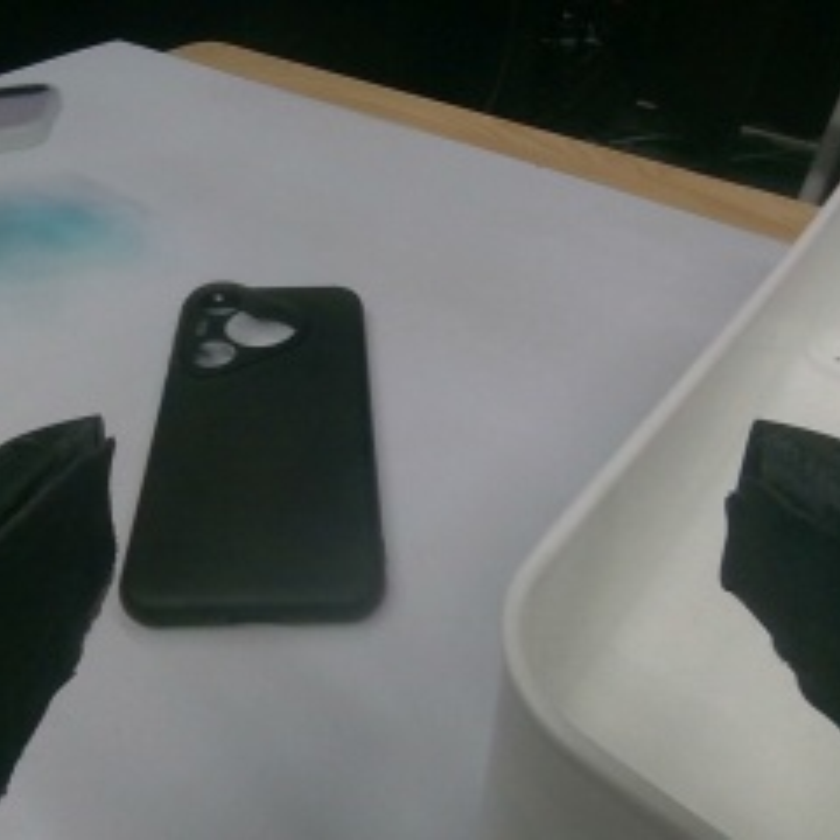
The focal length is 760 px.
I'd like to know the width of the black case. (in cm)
Roughly 7.7 centimetres.
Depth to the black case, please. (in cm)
Roughly 25.6 centimetres.
